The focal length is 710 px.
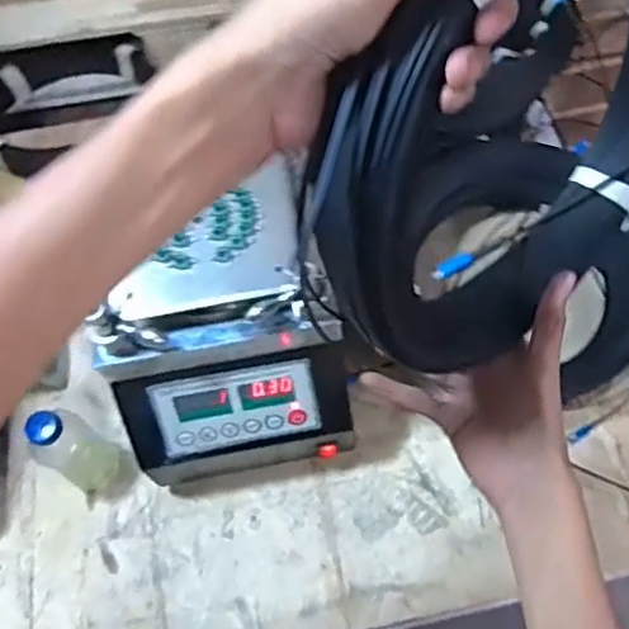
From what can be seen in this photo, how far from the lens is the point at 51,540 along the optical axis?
0.819 metres

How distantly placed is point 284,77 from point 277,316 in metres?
0.385

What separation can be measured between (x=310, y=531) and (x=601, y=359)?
387 millimetres

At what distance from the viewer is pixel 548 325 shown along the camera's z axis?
450 millimetres

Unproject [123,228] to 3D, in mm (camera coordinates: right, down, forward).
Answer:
(-79, -36, 297)

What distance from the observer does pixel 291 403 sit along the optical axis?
71.4 centimetres

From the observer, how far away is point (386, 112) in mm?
275

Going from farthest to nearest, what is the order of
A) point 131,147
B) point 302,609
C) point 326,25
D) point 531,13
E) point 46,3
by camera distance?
point 46,3
point 531,13
point 302,609
point 131,147
point 326,25

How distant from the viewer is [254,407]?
710 millimetres

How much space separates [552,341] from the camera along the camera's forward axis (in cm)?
44.7

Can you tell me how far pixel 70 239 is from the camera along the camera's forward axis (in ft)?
0.949

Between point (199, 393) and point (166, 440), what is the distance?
0.062 meters

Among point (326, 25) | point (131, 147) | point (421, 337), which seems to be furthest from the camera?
point (421, 337)

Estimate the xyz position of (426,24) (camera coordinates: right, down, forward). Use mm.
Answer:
(42, -110, 260)

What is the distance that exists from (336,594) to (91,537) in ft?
0.907

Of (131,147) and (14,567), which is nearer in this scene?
(131,147)

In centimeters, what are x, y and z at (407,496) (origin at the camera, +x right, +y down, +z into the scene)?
(10.6, 20.4, 80.7)

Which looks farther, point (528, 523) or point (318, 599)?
point (318, 599)

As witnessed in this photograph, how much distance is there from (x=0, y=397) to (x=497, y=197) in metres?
0.721

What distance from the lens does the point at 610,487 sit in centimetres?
78.8

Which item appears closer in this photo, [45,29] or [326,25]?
[326,25]

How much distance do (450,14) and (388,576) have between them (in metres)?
0.645

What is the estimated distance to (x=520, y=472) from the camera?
0.448m
